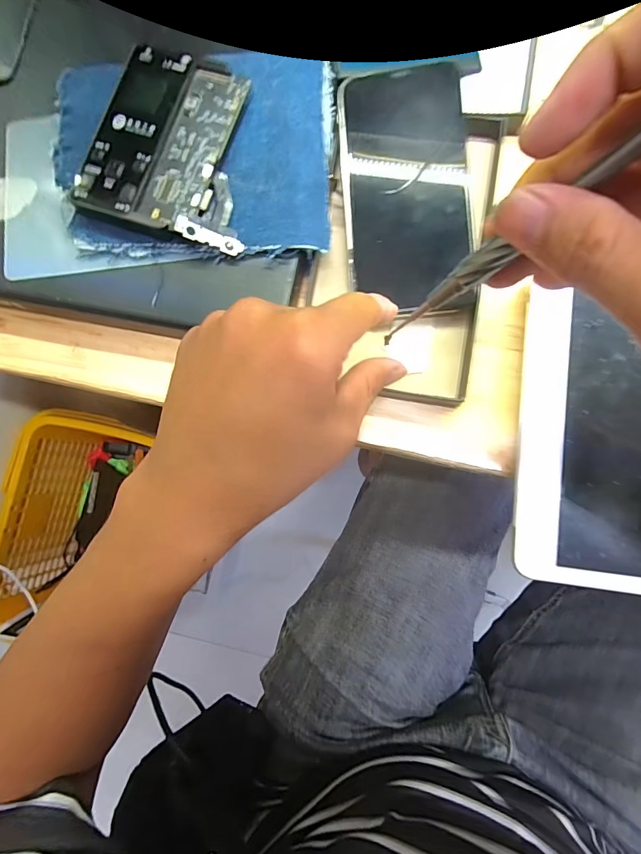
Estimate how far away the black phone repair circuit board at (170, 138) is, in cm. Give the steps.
Opposite edges: (70, 189), (244, 245)
True size parallel to the image plane ≈ 10.4 cm
Apparent size = √((244 - 70)² + (245 - 189)²) = 183 px
Focal length ≈ 400 px
Distance from the camera = focal length × true size / apparent size = 400 × 10.4 / 183 = 22.7 cm
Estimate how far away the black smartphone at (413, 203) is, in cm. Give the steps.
Opposite edges: (387, 72), (407, 314)
True size parallel to the image plane ≈ 13.9 cm
Apparent size = √((407 - 387)² + (314 - 72)²) = 243 px
Distance from the camera = focal length × true size / apparent size = 400 × 13.9 / 243 = 22.9 cm
